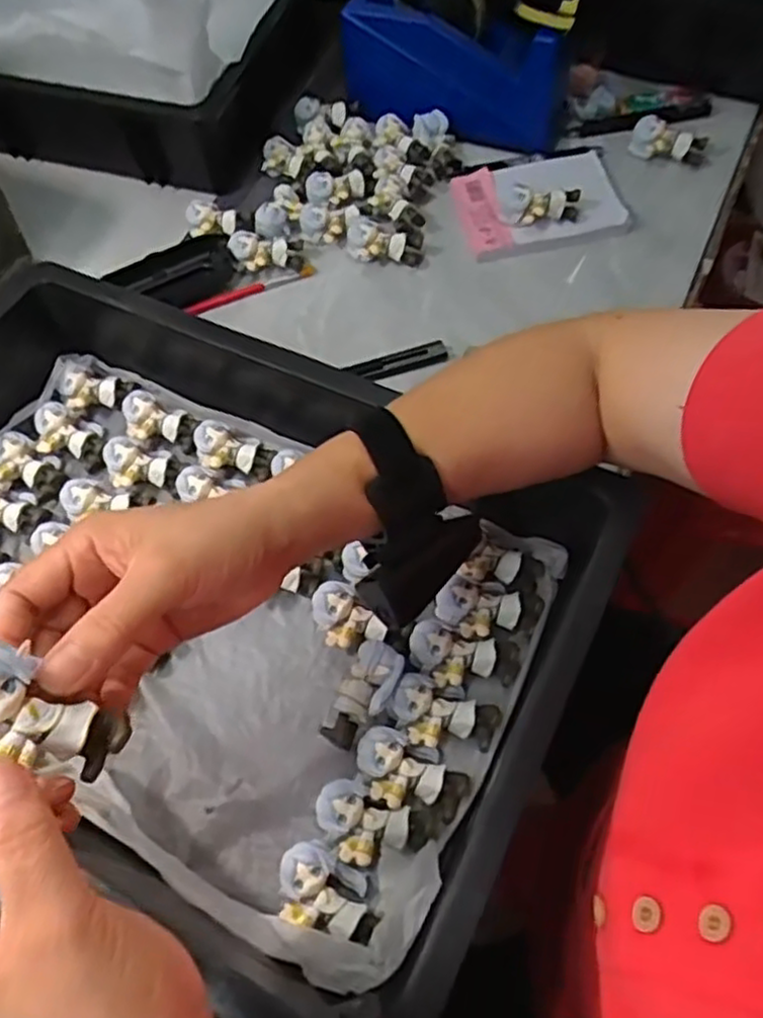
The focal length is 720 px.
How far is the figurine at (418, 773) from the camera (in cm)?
40.0
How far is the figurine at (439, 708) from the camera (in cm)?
40.8
